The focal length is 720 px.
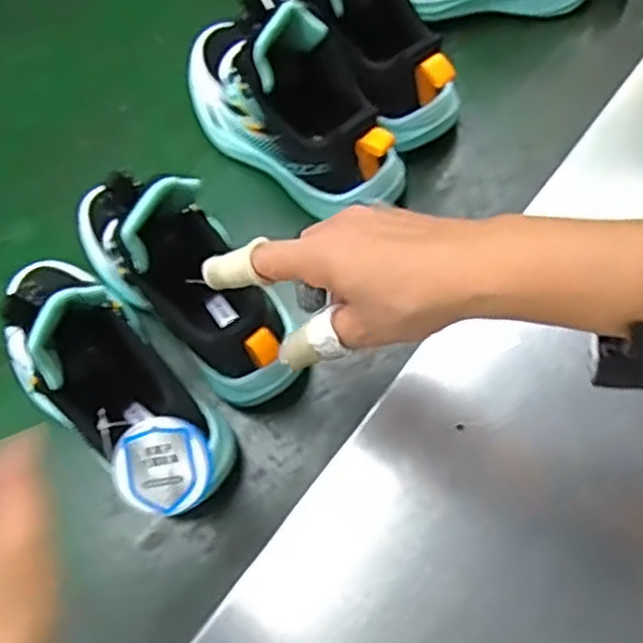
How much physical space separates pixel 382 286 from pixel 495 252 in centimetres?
5.3

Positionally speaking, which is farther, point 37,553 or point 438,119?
point 438,119

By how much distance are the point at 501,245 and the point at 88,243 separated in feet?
1.07

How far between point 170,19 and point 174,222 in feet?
1.01

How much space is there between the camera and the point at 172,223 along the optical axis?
0.43 metres

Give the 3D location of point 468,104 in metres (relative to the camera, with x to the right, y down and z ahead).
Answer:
(0.114, -0.169, 0.563)

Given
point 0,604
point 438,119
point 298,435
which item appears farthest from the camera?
point 438,119

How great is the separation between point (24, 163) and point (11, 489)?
373 mm

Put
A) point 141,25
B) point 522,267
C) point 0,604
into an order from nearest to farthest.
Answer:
1. point 0,604
2. point 522,267
3. point 141,25

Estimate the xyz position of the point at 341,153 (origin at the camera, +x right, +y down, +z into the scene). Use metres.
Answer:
(0.013, -0.107, 0.461)

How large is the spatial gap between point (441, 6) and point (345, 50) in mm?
127

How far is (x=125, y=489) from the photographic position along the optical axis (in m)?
0.37

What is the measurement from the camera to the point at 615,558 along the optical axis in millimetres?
577

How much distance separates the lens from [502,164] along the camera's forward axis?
1.778ft

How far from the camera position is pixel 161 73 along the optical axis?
2.050 ft

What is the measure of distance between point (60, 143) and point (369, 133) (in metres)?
0.28

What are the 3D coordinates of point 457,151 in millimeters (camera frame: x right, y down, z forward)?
(104, -130, 552)

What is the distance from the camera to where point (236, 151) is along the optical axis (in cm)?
54.8

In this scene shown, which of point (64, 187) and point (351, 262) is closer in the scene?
point (351, 262)

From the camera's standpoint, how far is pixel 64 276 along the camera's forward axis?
0.50 meters

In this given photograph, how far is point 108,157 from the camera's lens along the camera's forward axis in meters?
0.59

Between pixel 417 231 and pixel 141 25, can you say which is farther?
pixel 141 25

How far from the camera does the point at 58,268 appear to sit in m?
0.50
